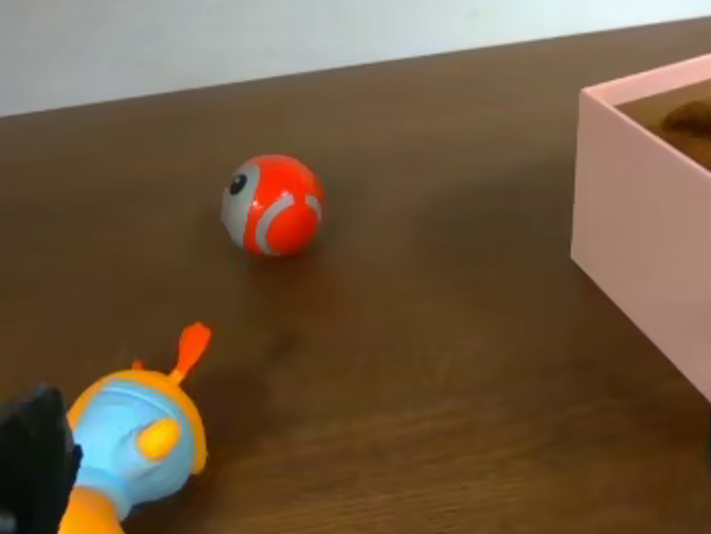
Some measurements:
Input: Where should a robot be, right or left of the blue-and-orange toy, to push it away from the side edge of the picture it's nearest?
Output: left
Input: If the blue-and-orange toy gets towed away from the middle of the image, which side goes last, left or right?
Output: right
